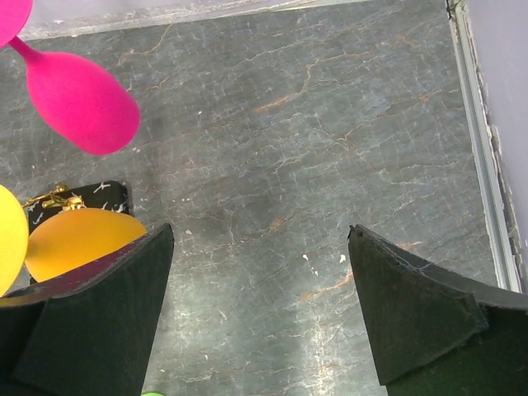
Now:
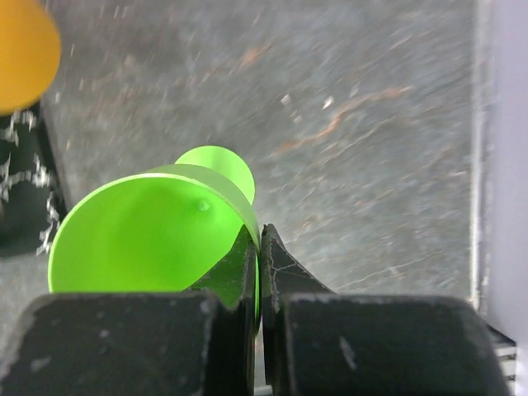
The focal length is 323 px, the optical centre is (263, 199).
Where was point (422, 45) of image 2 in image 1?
[428, 205]
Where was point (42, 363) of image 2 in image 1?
on the gripper
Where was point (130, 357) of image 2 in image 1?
on the gripper
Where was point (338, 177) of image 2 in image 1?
[357, 325]
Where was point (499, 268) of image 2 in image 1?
out of view
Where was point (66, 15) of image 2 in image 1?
[152, 204]
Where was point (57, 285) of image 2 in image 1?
moved
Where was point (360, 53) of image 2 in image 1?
[369, 215]
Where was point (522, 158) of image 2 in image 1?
out of view
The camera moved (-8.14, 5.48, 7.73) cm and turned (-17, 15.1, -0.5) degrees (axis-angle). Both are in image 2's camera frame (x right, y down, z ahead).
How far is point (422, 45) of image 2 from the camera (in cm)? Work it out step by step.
In image 1: (428, 205)
Lens distortion: small
Without the rotation = (428, 205) rotated by (17, -15.1, 0.5) degrees = (335, 111)
Parallax in x = 335 - 422 = -87 px
Pixels from centre = 335 - 263 = 72 px
Depth = (focal length · move right - pixels from centre · move ahead) / parallax = (323 · (-8.14) - 72 · 7.73) / (-87) = (-2629.22 - 556.56) / (-87) = -3185.78 / (-87) = 36.6 cm
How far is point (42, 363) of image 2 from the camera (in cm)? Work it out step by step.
In image 1: it moves with the camera, so can't triangulate
Estimated depth ≈ 3.0 cm
